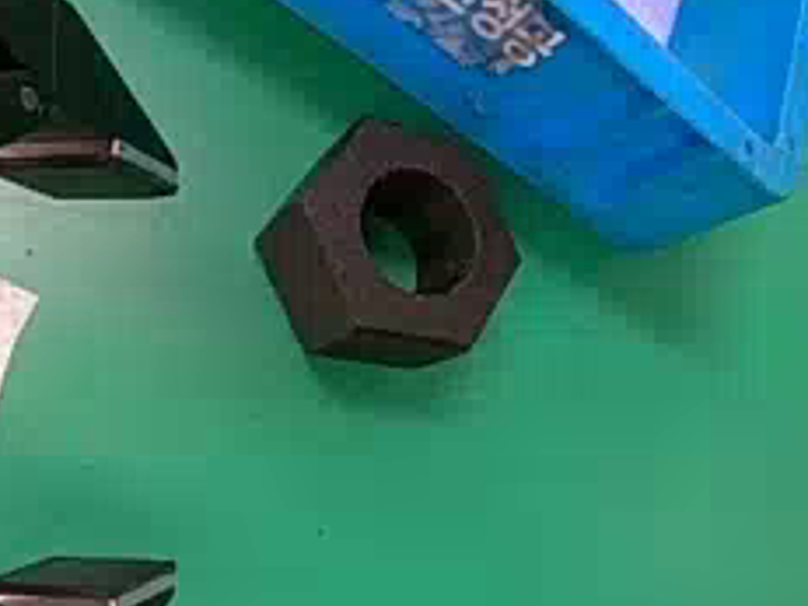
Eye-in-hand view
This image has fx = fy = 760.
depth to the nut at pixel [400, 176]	11.8 in
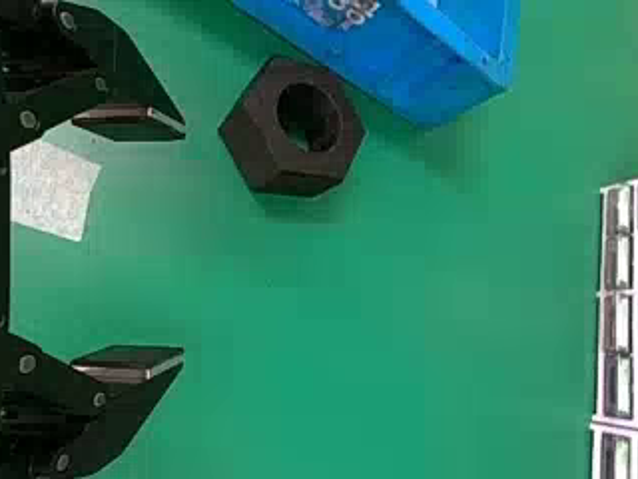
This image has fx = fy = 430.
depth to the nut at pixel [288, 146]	11.1 in
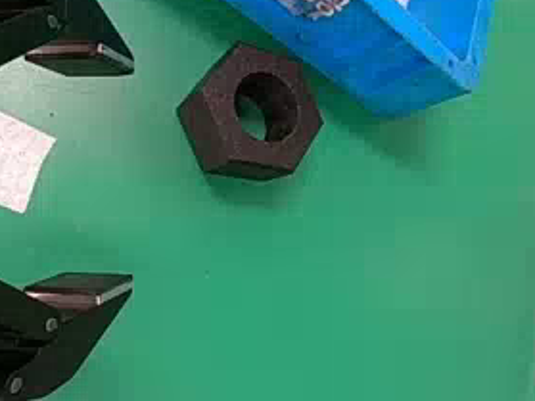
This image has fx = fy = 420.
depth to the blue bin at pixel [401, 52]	12.8 in
